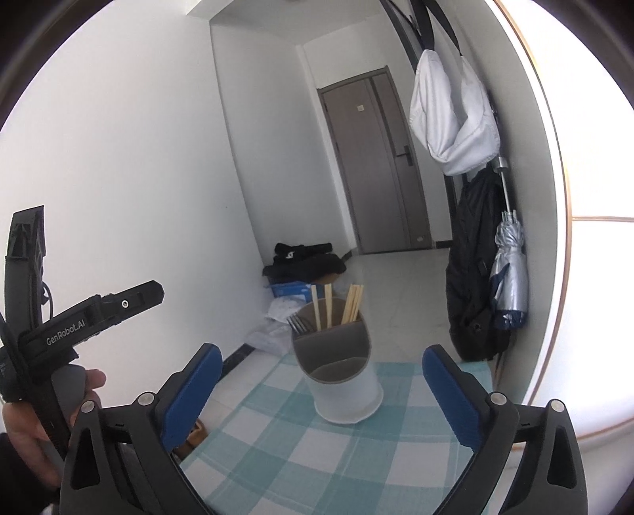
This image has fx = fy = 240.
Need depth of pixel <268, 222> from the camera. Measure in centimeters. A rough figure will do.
163 centimeters
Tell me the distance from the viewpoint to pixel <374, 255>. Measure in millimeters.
2611 millimeters
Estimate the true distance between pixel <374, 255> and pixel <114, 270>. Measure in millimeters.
2357 millimeters
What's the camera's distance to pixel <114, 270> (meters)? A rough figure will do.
0.73 meters
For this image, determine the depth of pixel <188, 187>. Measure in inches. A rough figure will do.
42 inches
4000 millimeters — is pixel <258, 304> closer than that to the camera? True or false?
True
